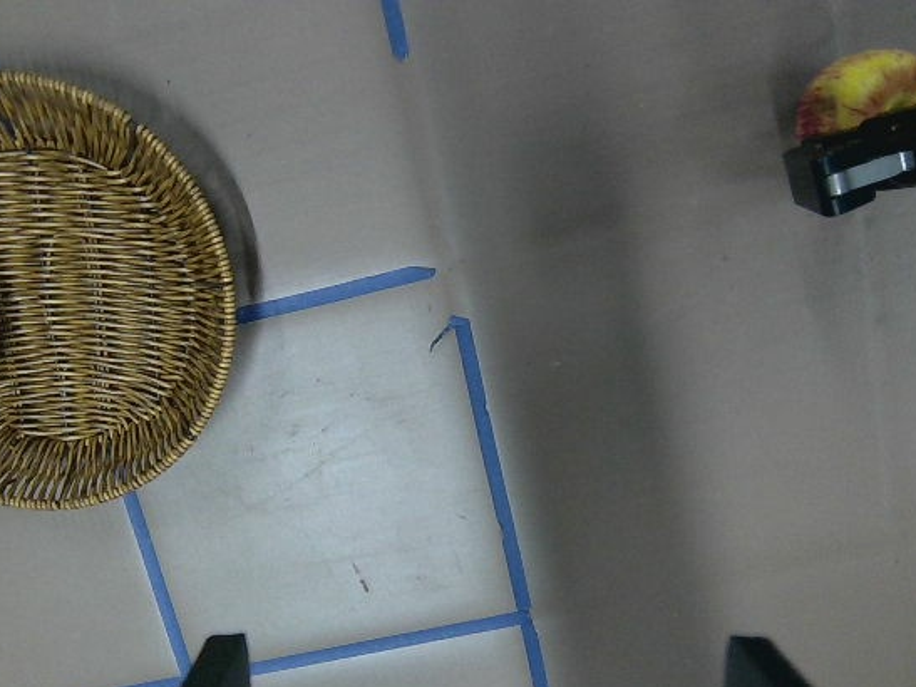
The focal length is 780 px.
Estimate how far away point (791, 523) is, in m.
0.50
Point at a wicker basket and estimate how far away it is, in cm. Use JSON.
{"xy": [12, 183], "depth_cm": 45.7}
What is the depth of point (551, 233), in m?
0.46
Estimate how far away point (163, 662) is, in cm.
53.8
